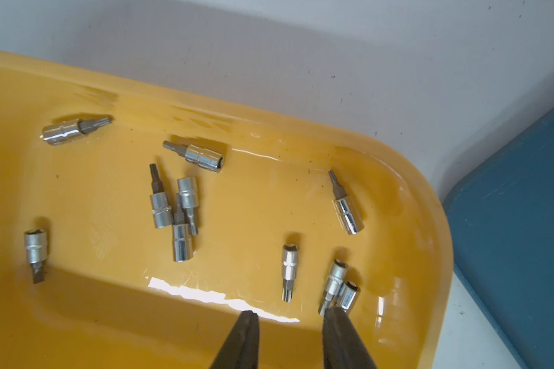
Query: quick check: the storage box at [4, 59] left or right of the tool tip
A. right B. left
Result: B.
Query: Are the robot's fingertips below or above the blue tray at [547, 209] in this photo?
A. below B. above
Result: A.
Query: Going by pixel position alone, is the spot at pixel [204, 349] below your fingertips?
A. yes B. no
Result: A.
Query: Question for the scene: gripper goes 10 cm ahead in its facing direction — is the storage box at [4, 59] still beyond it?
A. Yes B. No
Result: B.
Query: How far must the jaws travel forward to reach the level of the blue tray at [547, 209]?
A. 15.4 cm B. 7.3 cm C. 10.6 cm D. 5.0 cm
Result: B.
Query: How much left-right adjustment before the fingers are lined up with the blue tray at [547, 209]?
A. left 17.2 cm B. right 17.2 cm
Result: B.
